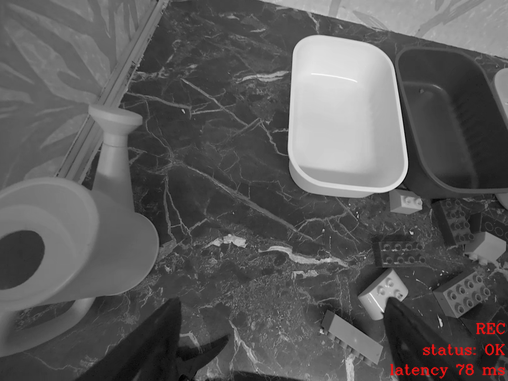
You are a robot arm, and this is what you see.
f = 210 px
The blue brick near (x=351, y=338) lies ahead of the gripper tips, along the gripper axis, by 8.5 centimeters.
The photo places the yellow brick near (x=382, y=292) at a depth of 27.7 centimeters.
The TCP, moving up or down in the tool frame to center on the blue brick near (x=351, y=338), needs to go 16.4 centimeters down.
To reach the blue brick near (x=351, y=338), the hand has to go right.
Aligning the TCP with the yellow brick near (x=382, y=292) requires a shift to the right.
